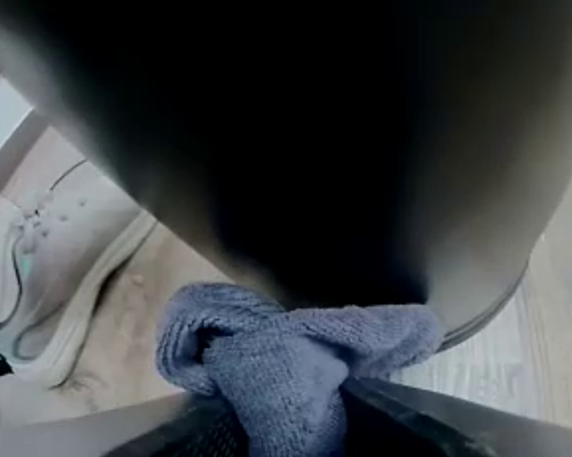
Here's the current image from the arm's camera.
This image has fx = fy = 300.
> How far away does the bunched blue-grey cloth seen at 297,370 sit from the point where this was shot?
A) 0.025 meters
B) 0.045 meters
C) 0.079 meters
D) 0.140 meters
C
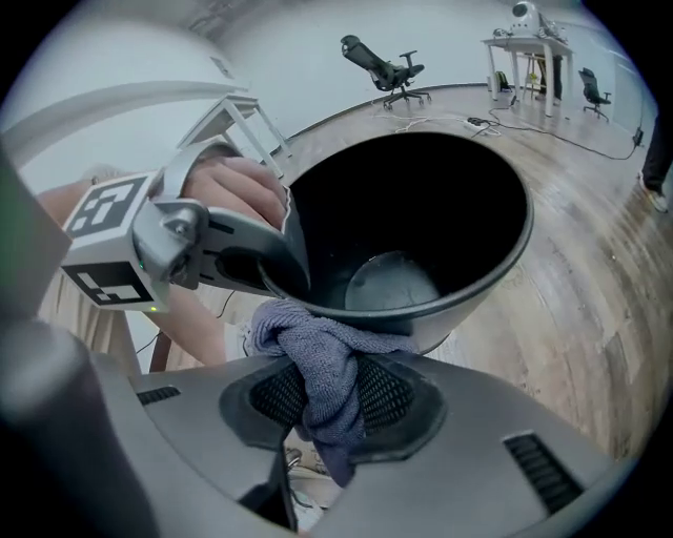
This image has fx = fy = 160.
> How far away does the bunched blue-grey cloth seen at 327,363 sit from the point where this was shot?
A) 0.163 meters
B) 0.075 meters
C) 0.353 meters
B
